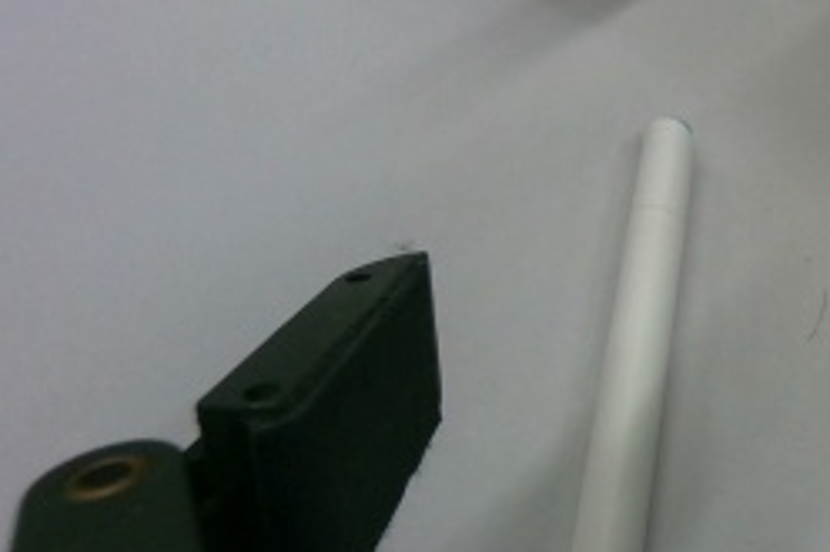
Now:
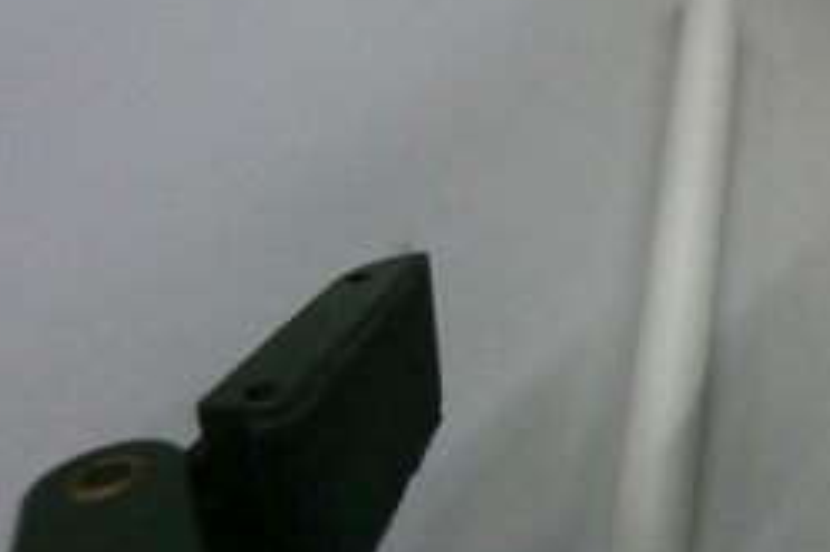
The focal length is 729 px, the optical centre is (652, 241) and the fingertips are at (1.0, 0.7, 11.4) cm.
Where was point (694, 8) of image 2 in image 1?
[652, 139]
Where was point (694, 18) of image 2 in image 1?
[652, 148]
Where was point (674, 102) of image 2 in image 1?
[629, 229]
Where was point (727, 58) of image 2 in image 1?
[682, 186]
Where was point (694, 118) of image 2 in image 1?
[647, 246]
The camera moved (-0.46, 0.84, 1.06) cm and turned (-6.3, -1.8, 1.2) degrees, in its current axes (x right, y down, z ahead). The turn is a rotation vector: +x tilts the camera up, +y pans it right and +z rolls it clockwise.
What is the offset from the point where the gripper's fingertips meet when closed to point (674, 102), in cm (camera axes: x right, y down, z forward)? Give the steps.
Match in image 1: (629, 229)
Lens distortion: small
With the camera's turn undone = (629, 229) rotated by (6.3, 1.8, -1.2) degrees = (651, 149)
Disparity in y = 149 − 102 = 47 px
Pixels from centre = 149 − 241 = -92 px
Depth = (focal length × move down − pixels from centre × move ahead) ÷ disparity = (729 × 0.84 − (-92) × 1.06) ÷ 47 = (612.36 − (-97.52)) ÷ 47 = 709.88 ÷ 47 = 15.1 cm
Right of the camera = (x − centre x) × depth ÷ focal length = (674 − 652) × 15.1 ÷ 729 = 0.5 cm
Down from the camera = (y − centre y) × depth ÷ focal length = (102 − 241) × 15.1 ÷ 729 = -2.9 cm
From the fingertips = (right, down, depth) − fingertips = (0.5, -2.9, 15.1) − (1.0, 0.7, 11.4) = (-0.5, -3.6, 3.7) cm
If I closed now, would that point be between the fingertips? no
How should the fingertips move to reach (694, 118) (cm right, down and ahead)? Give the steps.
Match in image 1: (647, 246)
Lens distortion: small
With the camera's turn undone = (647, 246) rotated by (6.3, 1.8, -1.2) degrees = (669, 165)
Disparity in y = 165 − 118 = 47 px
Pixels from centre = 165 − 241 = -76 px
Depth = (focal length × move down − pixels from centre × move ahead) ÷ disparity = (729 × 0.84 − (-76) × 1.06) ÷ 47 = (612.36 − (-80.56)) ÷ 47 = 692.92 ÷ 47 = 14.7 cm
Right of the camera = (x − centre x) × depth ÷ focal length = (694 − 652) × 14.7 ÷ 729 = 0.8 cm
Down from the camera = (y − centre y) × depth ÷ focal length = (118 − 241) × 14.7 ÷ 729 = -2.5 cm
From the fingertips = (right, down, depth) − fingertips = (0.8, -2.5, 14.7) − (1.0, 0.7, 11.4) = (-0.2, -3.2, 3.3) cm
If I closed now, would that point be between the fingertips? no
